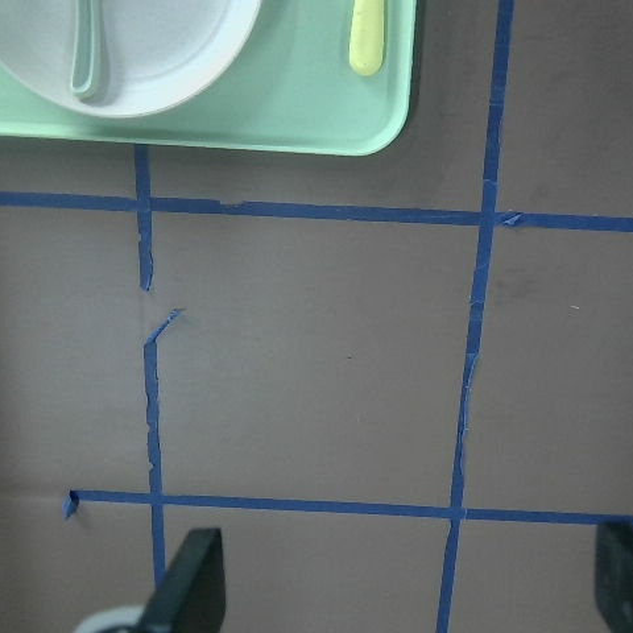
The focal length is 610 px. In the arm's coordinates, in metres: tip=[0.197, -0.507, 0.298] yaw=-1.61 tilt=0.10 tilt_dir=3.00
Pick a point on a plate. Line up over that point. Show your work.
Plate: pixel (168, 49)
Spot straight below the gripper: (383, 313)
Error right in the picture ~ -0.139 m
Error up in the picture ~ 0.184 m
Picture right, in the arm's axes = (cos(yaw), sin(yaw)) = (cos(-1.61), sin(-1.61)) = (-0.039, -0.999)
Picture up, in the arm's axes = (-sin(yaw), cos(yaw)) = (0.999, -0.039)
Move = error right * picture right + error up * picture up = -0.139 * (-0.039, -0.999) + 0.184 * (0.999, -0.039) = (0.189, 0.132) m
Goal = tip + move = (0.197, -0.507) + (0.189, 0.132) = (0.386, -0.375) m
Distance to move = sqrt(0.189**2 + 0.132**2) = 0.231 m
Lined up before the move (within 0.02 m)? 0.231 >= 0.02, so no
